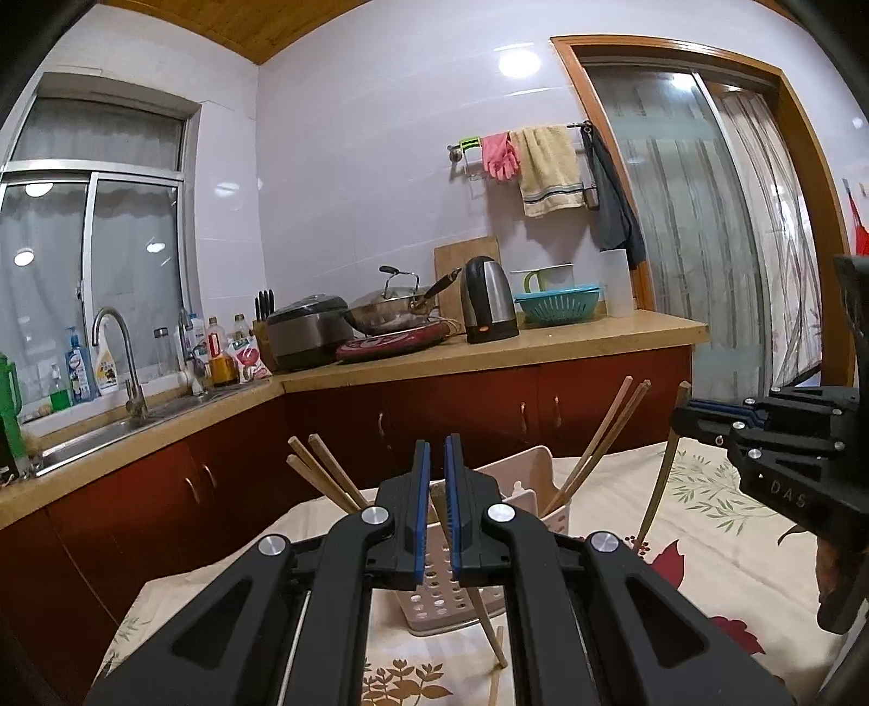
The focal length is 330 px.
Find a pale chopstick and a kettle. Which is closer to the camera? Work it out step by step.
Pale chopstick: at (683, 393), depth ≈ 15.7 cm
Kettle: at (487, 297), depth ≈ 85.6 cm
Comparison: 15.7 < 85.6
Answer: pale chopstick
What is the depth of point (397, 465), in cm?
86.9
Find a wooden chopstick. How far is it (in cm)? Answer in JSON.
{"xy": [604, 445], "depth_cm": 24.6}
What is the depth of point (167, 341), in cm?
105.2
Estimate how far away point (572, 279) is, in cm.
100.5
